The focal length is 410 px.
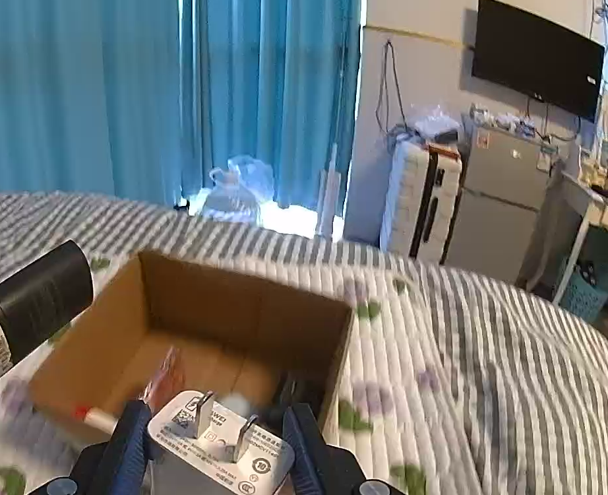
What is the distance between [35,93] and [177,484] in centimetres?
144.9

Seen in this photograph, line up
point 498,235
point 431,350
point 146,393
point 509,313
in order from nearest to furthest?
point 146,393 < point 431,350 < point 509,313 < point 498,235

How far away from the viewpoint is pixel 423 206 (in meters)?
1.751

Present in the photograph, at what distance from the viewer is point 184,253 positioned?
0.582m

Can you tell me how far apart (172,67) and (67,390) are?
2010mm

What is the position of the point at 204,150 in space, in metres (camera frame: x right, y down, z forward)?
(-0.569, -0.582, 2.311)

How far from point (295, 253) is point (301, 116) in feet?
5.720

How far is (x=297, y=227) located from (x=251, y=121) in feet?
2.166

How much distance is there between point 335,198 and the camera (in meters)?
2.309

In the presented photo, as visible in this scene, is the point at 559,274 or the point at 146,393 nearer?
the point at 146,393

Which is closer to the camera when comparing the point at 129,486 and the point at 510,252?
the point at 129,486

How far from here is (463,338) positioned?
48.4 cm

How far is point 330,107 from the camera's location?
2.139 metres

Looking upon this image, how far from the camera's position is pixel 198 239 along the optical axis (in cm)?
61.2

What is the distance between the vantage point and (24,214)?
0.625 metres

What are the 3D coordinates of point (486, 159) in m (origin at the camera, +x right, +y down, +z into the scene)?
(0.811, -0.399, 1.627)

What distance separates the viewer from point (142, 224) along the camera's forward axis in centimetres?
62.9

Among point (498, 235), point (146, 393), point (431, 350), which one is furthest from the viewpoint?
point (498, 235)

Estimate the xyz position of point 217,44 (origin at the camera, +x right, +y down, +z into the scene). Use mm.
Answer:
(-424, -1152, 2044)

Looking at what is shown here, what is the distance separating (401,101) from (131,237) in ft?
5.756

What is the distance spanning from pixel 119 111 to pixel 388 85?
4.293 feet

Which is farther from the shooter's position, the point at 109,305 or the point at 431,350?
the point at 431,350

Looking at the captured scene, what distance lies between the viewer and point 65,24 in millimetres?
1112
